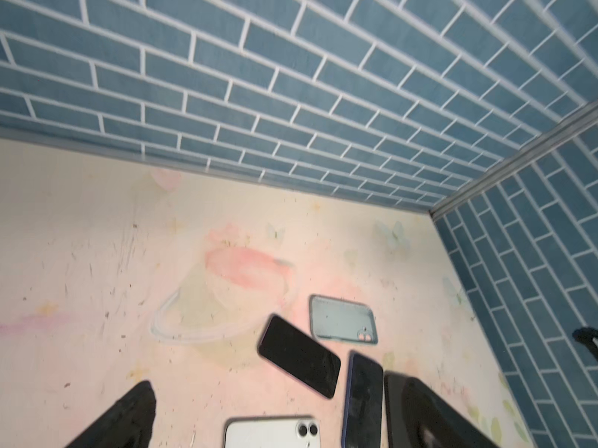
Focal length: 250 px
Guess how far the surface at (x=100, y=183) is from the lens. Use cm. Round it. 39 cm.
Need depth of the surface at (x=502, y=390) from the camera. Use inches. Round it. 25 in.
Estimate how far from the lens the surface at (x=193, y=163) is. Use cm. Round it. 51 cm.
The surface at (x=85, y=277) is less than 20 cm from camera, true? No.
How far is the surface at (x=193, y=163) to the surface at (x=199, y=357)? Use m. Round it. 0.35 m.
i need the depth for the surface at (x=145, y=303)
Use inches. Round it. 13 in.
